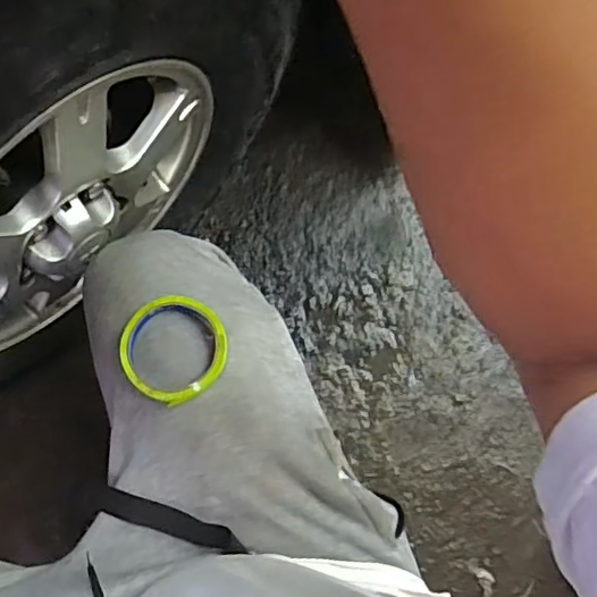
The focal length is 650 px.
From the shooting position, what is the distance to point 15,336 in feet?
2.311

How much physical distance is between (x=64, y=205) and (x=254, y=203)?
0.403 m

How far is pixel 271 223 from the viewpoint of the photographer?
938mm

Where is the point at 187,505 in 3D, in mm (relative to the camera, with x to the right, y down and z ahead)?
(-99, 181, 548)

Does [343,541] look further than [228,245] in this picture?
No

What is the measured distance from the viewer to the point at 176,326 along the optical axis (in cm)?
57.6

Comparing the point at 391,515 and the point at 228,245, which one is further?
the point at 228,245

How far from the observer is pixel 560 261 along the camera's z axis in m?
0.240

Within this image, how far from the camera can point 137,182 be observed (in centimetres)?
64.3

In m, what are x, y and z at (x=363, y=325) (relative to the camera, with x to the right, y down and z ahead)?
(0.078, 0.039, 0.919)

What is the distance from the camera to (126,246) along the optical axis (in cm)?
61.1

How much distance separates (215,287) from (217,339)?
0.235ft

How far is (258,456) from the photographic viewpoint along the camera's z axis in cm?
54.4

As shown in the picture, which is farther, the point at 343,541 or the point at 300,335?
the point at 300,335

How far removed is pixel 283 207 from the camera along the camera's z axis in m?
0.945

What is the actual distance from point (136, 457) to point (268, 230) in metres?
0.451

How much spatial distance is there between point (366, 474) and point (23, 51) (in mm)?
683

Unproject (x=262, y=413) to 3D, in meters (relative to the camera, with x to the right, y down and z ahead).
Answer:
(-0.035, 0.100, 0.559)

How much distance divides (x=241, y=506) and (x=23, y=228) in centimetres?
30.0

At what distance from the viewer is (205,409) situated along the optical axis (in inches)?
21.71

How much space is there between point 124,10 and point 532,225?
300mm
